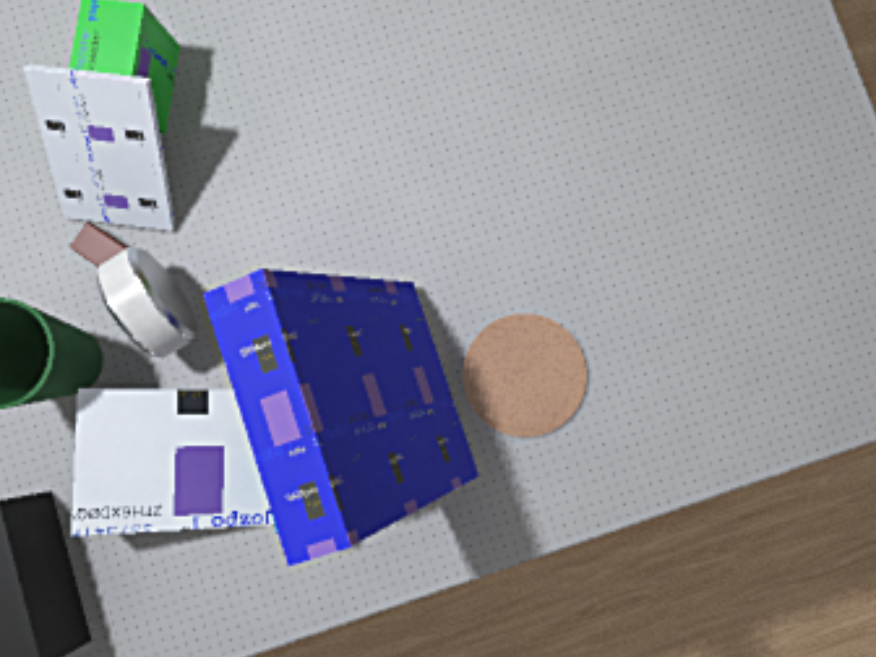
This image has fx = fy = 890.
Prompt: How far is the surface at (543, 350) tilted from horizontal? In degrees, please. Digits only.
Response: 0

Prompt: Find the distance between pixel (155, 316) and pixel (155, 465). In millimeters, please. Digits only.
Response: 117

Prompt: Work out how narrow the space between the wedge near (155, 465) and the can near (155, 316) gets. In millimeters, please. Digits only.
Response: 24

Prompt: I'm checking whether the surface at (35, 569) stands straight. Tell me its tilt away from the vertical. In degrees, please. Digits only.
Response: 0

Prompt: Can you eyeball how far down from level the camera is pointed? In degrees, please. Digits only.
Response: 84

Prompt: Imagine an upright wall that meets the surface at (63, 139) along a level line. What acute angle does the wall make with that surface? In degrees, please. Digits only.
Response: 44

